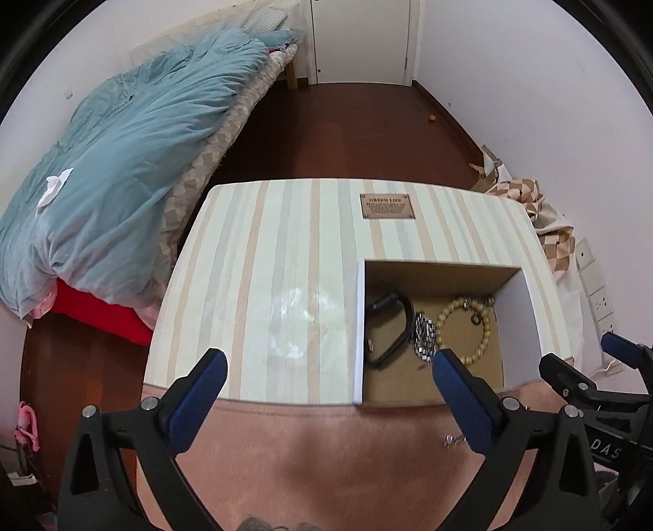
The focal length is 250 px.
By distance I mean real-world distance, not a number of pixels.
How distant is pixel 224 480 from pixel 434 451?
0.707 ft

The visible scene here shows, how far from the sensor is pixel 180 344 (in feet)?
0.830

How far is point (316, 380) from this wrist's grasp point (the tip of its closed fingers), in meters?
0.124

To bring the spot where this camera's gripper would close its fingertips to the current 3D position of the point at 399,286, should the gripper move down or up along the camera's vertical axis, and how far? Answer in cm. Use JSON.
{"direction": "up", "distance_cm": 2.6}

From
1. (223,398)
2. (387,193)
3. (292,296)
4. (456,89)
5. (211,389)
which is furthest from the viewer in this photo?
(456,89)

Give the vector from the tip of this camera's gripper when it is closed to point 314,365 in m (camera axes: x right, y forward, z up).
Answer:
(-0.013, 0.111, -0.054)

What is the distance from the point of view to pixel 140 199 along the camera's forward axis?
0.276 meters

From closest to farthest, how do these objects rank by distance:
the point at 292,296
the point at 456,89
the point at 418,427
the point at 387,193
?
the point at 418,427
the point at 292,296
the point at 387,193
the point at 456,89

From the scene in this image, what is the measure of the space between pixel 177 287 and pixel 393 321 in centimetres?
27.5

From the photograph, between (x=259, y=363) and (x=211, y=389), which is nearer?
(x=211, y=389)

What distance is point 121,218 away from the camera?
249 millimetres

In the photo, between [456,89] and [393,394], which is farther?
[456,89]

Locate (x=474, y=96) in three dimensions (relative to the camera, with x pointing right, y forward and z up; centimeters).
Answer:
(81.4, 94.7, 100.9)

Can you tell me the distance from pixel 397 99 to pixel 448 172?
3.190 feet

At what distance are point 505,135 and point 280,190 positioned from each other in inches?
44.34

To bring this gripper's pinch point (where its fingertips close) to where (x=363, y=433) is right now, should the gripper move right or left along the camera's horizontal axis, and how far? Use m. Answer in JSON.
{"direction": "right", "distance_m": 0.034}

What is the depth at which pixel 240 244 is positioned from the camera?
0.319 meters

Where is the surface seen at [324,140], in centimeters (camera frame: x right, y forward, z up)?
(-2.0, 120.7, 73.4)

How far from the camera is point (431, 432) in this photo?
0.200 m

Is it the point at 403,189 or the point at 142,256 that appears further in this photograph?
the point at 403,189

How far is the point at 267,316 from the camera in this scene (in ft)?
0.882

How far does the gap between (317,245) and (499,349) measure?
0.258m

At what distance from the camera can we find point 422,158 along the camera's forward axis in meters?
1.119

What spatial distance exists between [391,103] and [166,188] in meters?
1.775

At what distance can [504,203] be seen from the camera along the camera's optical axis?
34.8 centimetres

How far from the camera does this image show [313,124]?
1.317 meters

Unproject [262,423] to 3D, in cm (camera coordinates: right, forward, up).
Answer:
(-6.5, 21.2, -14.5)
